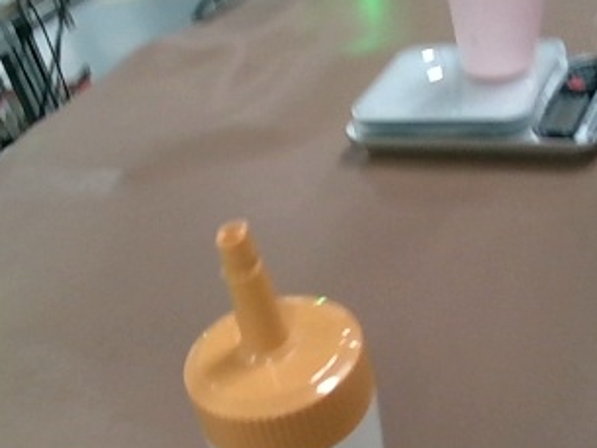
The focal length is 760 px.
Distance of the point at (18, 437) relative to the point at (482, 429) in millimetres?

About 272 millimeters.

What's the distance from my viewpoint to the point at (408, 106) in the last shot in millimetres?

About 625 millimeters.

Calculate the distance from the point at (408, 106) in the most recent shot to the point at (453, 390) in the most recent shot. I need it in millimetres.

About 288 millimeters.

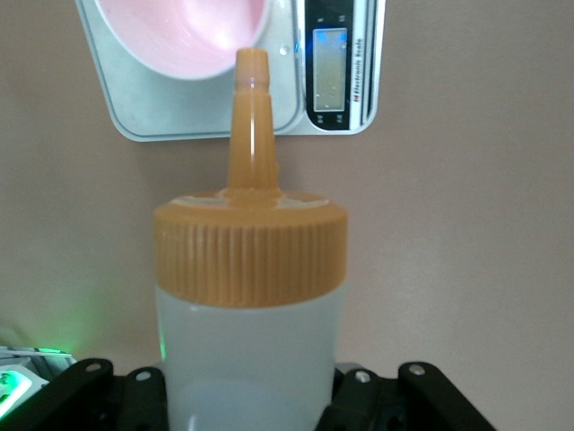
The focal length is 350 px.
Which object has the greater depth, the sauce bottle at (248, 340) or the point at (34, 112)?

The point at (34, 112).

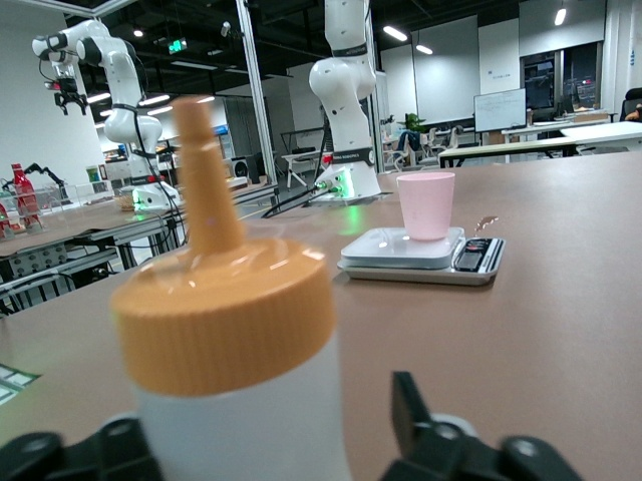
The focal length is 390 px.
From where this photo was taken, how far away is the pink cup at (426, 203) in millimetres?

About 499 millimeters.

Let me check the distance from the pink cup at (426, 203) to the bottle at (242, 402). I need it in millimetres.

About 451 millimeters.

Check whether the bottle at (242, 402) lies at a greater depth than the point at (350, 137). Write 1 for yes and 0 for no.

0

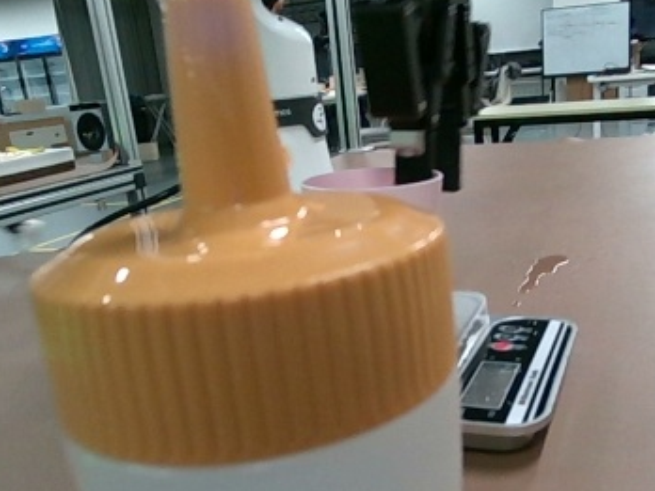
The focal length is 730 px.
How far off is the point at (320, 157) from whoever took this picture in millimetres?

About 1009 millimeters.

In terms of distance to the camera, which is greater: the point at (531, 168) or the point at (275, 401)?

The point at (531, 168).

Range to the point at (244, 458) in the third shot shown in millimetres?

About 84 millimeters.

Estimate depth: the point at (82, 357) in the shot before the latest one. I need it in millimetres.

About 407 millimeters.

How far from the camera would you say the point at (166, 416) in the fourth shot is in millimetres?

About 73 millimeters.

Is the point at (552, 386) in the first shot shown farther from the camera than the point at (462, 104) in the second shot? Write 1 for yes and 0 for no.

1

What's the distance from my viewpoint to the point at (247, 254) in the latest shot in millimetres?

About 76 millimeters.

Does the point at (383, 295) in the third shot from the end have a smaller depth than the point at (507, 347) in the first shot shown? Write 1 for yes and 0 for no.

1

